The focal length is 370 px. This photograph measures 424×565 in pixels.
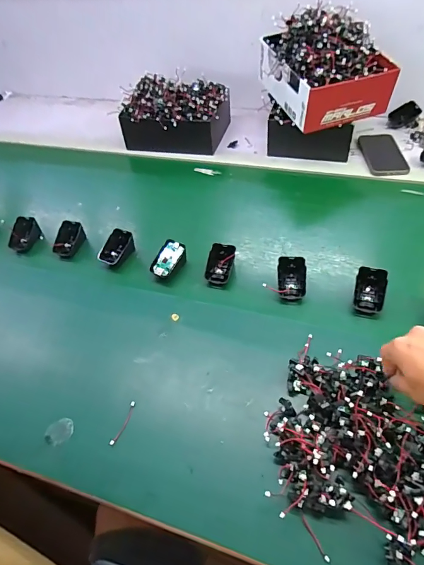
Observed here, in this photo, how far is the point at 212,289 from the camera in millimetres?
621

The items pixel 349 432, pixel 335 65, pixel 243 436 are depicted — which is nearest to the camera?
pixel 349 432

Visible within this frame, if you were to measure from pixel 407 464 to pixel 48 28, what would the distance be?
1.713m

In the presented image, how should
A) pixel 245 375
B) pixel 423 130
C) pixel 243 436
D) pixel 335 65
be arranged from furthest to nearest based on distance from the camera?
pixel 423 130
pixel 335 65
pixel 245 375
pixel 243 436

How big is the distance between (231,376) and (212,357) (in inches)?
1.57

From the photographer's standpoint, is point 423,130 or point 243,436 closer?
point 243,436

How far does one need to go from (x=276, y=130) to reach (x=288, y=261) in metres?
0.374

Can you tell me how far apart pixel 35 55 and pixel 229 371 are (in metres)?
1.524

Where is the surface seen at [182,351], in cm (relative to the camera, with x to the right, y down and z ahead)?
(-4.4, 10.1, 54.5)

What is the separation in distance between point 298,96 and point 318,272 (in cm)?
35.7

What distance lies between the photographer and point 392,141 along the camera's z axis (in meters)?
0.857

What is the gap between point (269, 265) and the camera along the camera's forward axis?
2.101 ft

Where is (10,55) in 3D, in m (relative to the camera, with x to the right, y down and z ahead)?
(-0.750, -0.843, 1.389)

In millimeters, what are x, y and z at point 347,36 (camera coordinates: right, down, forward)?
(252, -455, 692)

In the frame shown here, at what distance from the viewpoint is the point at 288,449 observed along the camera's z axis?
438mm

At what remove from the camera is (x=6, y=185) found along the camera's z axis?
4.910 ft

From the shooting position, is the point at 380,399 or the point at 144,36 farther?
the point at 144,36

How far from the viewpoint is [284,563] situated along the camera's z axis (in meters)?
0.394

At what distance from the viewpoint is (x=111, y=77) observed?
1.522 m

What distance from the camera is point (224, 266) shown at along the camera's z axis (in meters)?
0.628

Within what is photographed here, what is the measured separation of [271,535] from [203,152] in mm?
754

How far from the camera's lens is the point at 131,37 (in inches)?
55.77

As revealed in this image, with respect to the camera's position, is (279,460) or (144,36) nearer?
(279,460)
